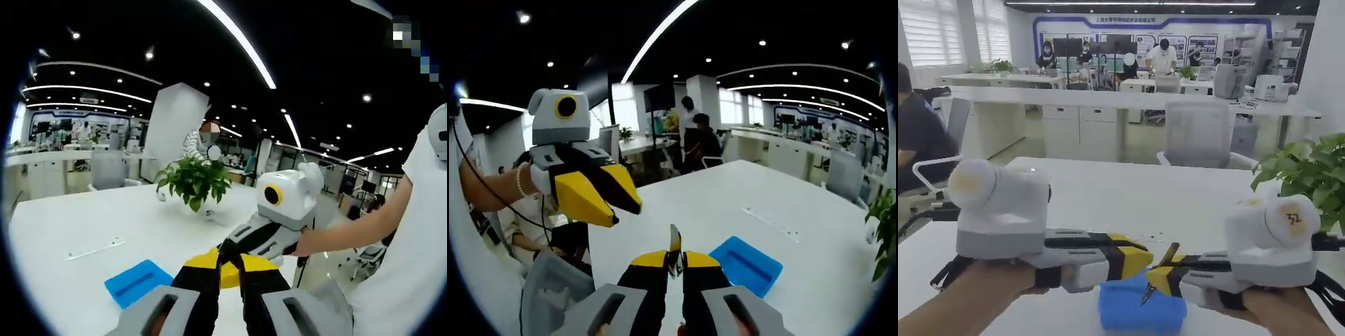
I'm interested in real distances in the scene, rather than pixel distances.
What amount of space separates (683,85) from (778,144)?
3.533 metres

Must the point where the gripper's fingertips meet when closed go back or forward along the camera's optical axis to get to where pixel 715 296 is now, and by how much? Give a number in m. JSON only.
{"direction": "back", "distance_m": 0.078}

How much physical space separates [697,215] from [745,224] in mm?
179

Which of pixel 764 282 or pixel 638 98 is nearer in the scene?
pixel 764 282

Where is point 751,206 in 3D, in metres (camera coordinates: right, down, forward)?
(0.315, 0.115, 0.537)

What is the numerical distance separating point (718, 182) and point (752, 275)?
0.550m

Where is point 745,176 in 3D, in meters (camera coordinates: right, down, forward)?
(0.424, -0.011, 0.812)

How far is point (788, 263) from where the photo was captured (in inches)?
10.43

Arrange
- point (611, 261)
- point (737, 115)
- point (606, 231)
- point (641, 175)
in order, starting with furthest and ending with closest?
1. point (737, 115)
2. point (641, 175)
3. point (606, 231)
4. point (611, 261)

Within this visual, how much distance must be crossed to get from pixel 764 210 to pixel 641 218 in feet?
1.588

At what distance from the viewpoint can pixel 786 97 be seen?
12.751ft

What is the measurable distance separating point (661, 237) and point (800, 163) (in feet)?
8.142

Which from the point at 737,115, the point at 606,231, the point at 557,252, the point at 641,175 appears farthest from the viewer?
the point at 737,115

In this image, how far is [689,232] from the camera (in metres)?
0.454

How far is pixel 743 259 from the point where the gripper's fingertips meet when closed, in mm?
305

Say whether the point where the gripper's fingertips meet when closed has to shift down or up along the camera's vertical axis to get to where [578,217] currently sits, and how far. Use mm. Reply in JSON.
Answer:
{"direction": "up", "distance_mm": 35}

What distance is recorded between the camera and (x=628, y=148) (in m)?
2.113

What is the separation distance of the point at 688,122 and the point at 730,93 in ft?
11.498

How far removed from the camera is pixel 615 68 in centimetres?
274.0

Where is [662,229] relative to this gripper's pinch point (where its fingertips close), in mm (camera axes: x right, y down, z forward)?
(-44, 110, 348)

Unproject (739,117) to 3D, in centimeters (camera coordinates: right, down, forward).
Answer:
(251.6, -235.5, 501.5)

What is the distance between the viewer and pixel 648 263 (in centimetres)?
8.2

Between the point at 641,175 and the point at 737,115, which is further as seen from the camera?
the point at 737,115

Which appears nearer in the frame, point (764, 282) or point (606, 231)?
point (764, 282)

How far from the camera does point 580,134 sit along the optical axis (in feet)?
0.443

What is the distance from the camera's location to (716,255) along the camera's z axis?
32.9 centimetres

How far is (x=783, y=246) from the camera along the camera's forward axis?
1.066ft
